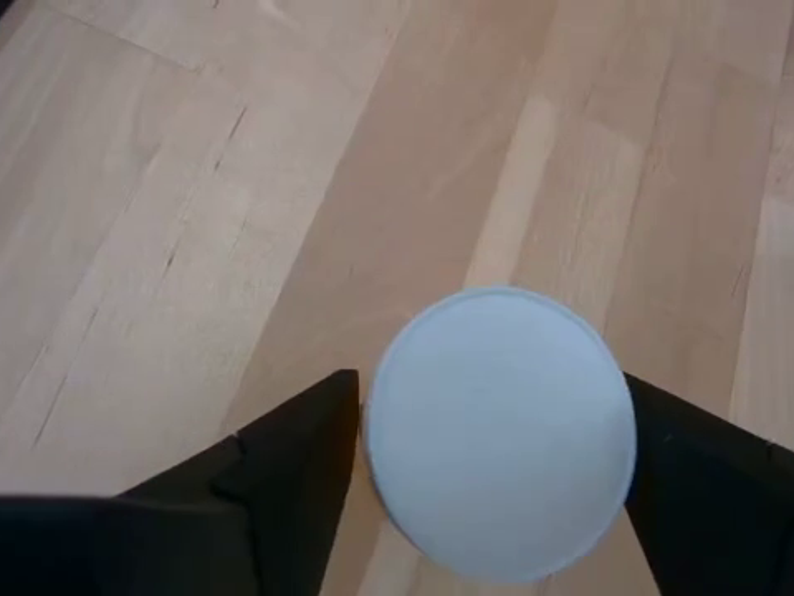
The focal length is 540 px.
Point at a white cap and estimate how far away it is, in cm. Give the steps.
Position in the image: (502, 422)
Edges: (366, 434), (634, 434)
Size in pixels = 634 - 366 = 268 px
Actual size ≈ 4.5 cm
Depth = focal length × actual size / size in pixels = 540 × 4.5 / 268 = 9.1 cm
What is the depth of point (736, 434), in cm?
7.6
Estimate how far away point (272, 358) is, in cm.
14.5
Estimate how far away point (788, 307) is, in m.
0.191
